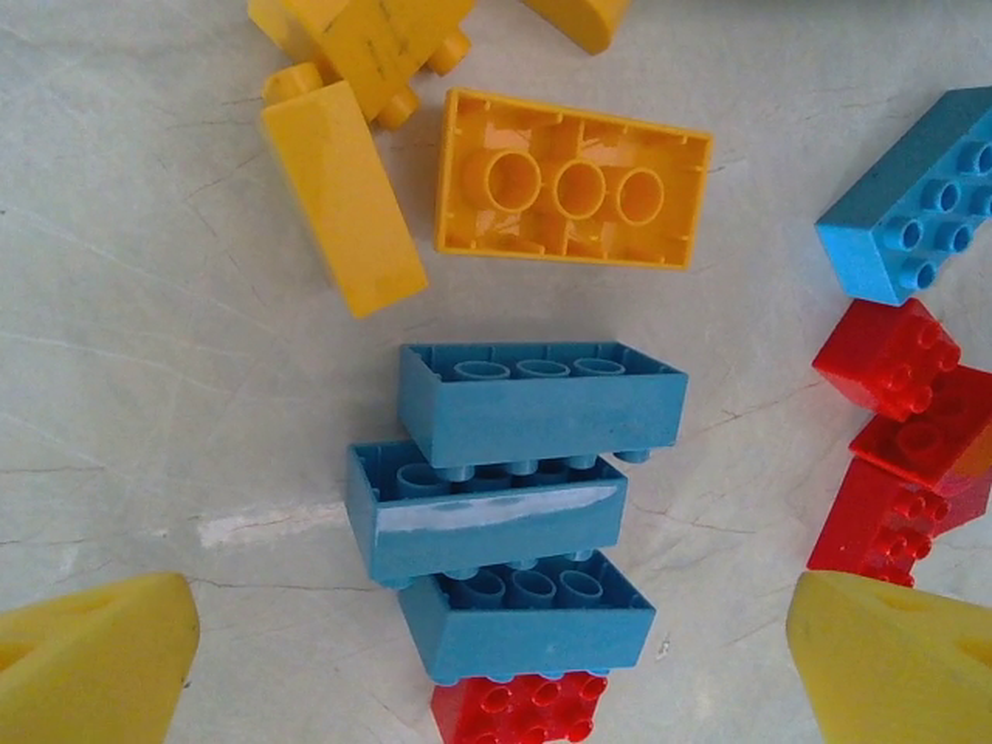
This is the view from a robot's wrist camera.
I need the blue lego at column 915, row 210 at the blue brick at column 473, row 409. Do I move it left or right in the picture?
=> left
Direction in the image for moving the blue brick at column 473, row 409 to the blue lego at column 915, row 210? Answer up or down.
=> up
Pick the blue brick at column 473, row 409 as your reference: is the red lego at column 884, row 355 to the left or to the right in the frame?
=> right
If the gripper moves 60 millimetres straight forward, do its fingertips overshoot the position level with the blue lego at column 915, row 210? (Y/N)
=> N
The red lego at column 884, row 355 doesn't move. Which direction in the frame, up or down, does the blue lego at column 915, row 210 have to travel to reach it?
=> down
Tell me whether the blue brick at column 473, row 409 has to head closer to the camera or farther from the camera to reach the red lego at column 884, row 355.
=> farther
